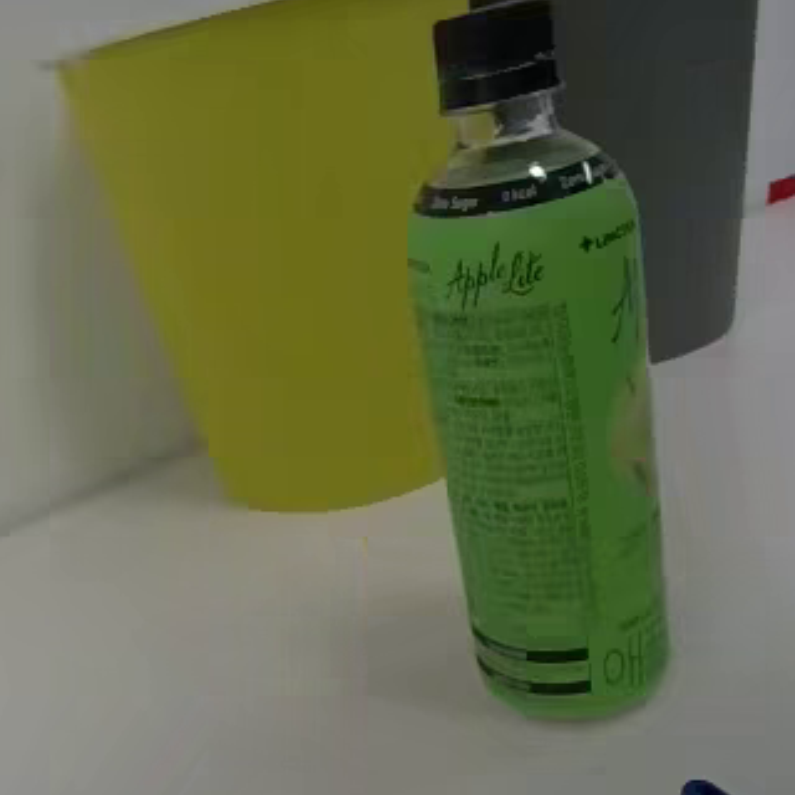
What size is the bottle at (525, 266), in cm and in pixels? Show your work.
Actual span ≈ 20.2 cm
Opposite edges: (503, 3), (563, 716)
Span in pixels = √((563 - 503)² + (716 - 3)²) = 716 px
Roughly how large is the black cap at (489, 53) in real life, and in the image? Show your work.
Actual span ≈ 2.9 cm
Opposite edges: (437, 65), (551, 41)
Span in pixels = √((551 - 437)² + (65 - 41)²) = 116 px
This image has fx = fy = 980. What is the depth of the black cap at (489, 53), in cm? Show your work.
Depth = focal length · actual span / span in pixels = 980 · 2.9 / 116 = 24.5 cm
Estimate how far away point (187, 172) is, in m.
0.408
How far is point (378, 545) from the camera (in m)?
0.450
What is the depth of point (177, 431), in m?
0.602
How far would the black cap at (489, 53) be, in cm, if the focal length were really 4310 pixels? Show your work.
Depth = focal length · actual span / span in pixels = 4310 · 2.9 / 116 = 107.8 cm
